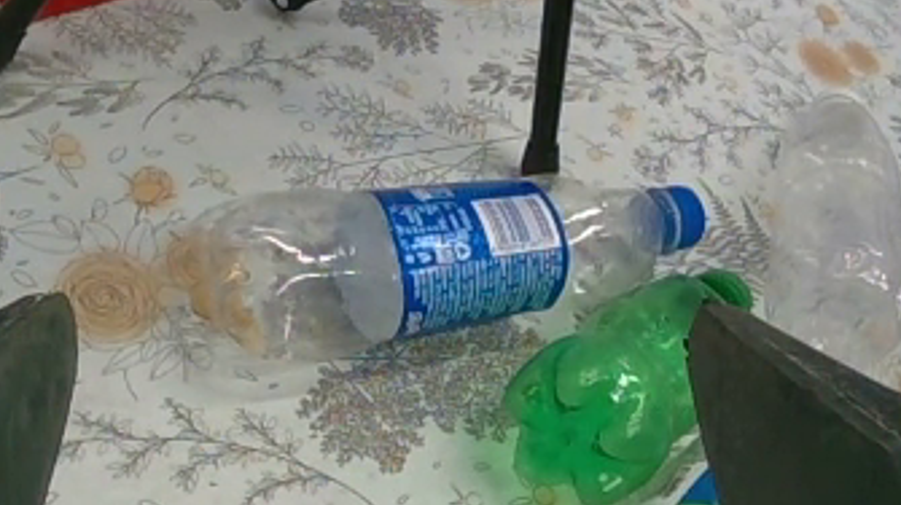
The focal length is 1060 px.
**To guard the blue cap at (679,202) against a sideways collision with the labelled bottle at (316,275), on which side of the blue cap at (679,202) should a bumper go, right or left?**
left

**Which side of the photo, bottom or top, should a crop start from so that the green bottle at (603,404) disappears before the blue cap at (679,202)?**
bottom

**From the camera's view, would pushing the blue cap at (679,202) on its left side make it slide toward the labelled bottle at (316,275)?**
no

